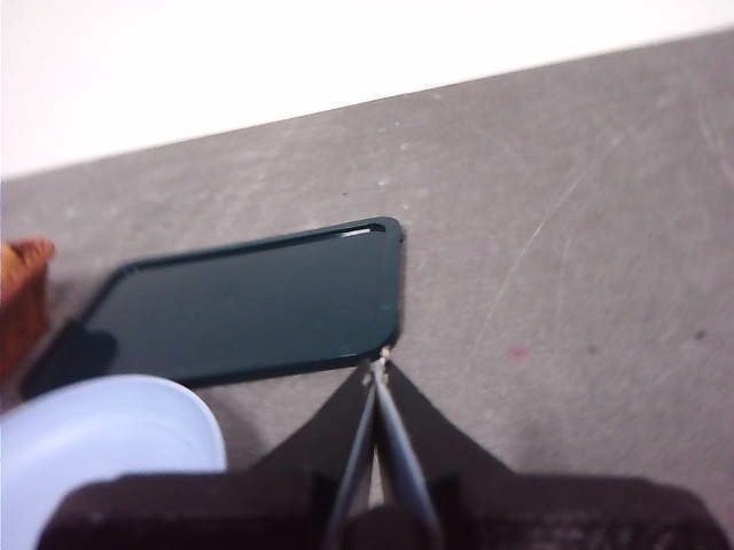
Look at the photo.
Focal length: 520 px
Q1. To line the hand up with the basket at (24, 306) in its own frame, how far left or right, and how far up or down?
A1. Left by 26.1 cm / down by 9.0 cm

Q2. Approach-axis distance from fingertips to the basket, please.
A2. Approximately 24.7 cm

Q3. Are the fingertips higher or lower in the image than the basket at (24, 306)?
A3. Lower

